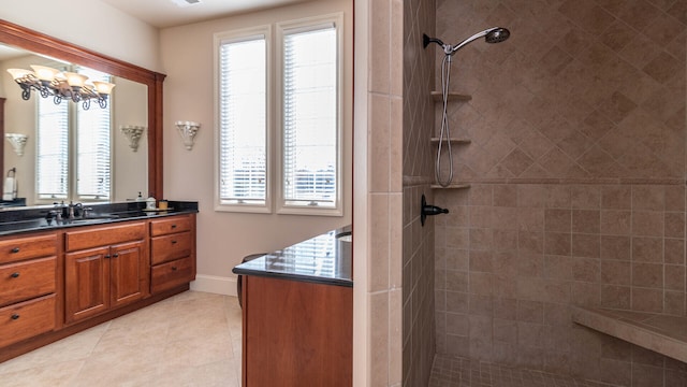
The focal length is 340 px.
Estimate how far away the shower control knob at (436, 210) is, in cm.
166.8
